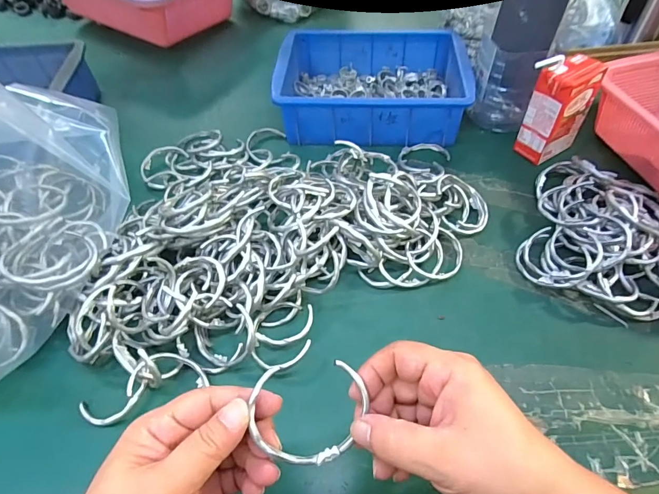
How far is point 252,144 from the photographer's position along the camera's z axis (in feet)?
1.761

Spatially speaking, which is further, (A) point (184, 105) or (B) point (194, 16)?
(B) point (194, 16)

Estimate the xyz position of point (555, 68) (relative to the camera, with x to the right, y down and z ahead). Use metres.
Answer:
(0.241, -0.190, 0.417)

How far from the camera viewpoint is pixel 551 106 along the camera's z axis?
434 millimetres

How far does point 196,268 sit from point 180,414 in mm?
176

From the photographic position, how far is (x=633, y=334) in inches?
13.71

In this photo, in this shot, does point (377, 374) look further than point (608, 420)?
No

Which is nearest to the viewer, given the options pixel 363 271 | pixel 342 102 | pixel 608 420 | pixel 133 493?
pixel 133 493

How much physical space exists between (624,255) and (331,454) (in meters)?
0.319

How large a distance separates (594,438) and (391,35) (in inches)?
20.96

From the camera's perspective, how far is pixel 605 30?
572 mm

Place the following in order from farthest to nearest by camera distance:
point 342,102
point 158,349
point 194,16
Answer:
point 194,16 → point 342,102 → point 158,349

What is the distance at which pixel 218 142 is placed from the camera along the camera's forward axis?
20.28 inches

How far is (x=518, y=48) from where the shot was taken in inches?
18.93

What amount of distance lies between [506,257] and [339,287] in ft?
0.574

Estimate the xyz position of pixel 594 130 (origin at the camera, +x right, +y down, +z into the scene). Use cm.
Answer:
(34.4, -15.1, 50.3)

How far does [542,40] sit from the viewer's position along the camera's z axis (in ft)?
1.519

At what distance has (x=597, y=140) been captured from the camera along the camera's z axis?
50.1 cm

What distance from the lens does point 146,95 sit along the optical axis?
0.629 metres

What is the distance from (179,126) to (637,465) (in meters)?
0.624

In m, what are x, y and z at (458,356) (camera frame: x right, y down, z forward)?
(0.072, 0.061, 0.219)

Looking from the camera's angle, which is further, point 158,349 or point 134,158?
point 134,158

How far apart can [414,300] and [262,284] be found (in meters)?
0.145
